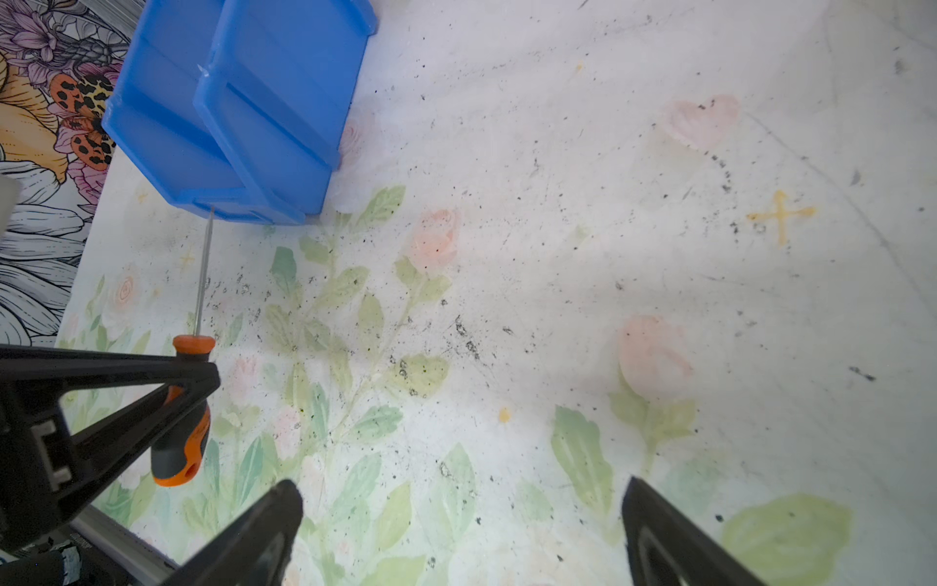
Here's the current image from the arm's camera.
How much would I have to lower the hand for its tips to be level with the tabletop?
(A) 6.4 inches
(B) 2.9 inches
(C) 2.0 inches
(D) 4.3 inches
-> D
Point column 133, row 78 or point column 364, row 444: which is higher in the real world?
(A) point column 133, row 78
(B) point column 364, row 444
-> A
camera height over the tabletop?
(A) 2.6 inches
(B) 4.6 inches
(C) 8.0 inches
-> C
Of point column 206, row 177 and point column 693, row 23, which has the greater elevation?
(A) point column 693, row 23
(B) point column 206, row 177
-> B
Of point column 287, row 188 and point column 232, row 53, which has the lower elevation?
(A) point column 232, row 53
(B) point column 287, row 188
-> B
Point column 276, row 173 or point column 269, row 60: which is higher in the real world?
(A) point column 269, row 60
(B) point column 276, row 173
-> A
